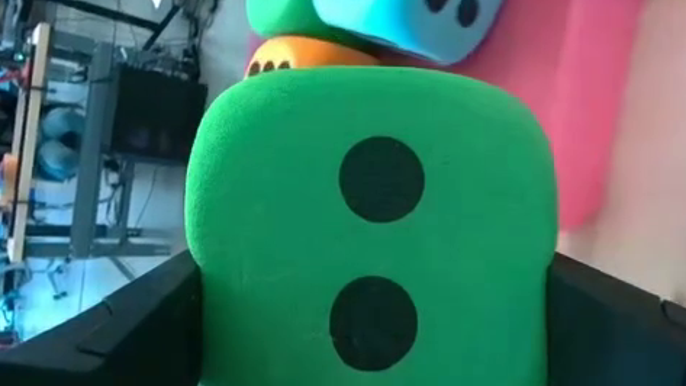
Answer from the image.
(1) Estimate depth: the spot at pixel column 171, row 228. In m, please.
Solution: 2.767 m
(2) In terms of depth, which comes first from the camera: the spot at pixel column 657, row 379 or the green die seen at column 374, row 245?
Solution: the spot at pixel column 657, row 379
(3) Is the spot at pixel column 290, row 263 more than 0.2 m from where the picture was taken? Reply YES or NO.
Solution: NO
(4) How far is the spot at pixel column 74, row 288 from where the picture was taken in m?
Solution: 3.398 m
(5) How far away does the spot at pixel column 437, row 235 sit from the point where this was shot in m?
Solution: 0.091 m
